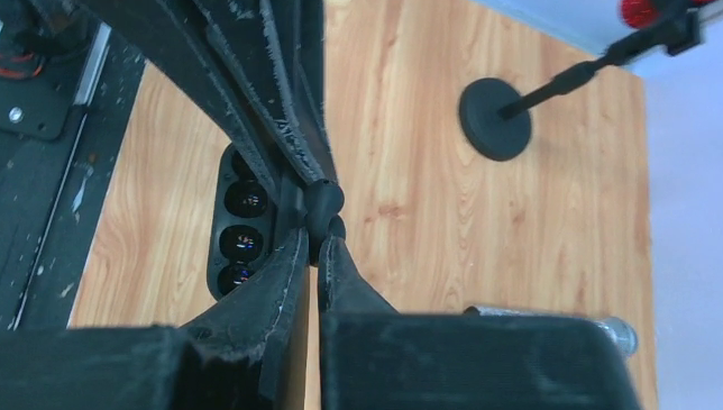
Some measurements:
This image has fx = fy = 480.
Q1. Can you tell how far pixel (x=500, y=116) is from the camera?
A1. 0.612 metres

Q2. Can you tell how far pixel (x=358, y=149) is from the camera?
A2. 0.536 metres

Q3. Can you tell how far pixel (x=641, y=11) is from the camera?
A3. 0.459 metres

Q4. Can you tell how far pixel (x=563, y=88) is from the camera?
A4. 0.522 metres

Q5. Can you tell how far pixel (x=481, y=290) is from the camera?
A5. 0.570 metres

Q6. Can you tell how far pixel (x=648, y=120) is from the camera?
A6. 0.762 metres

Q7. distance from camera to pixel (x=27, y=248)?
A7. 0.383 metres

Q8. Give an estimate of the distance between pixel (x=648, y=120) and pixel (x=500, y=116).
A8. 0.309 metres

